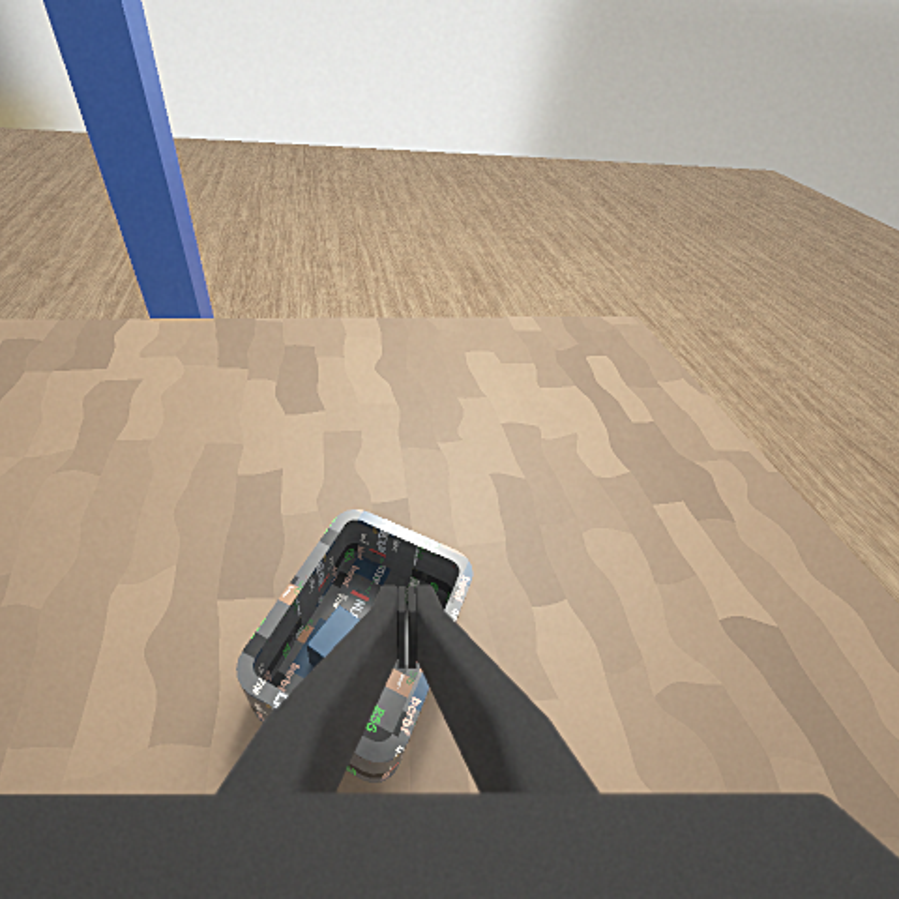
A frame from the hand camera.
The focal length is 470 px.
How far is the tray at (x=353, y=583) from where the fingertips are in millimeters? 98
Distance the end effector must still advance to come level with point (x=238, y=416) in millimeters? 180
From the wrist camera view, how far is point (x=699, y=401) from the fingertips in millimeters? 359
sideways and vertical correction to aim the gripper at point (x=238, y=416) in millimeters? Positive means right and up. [-121, 74]
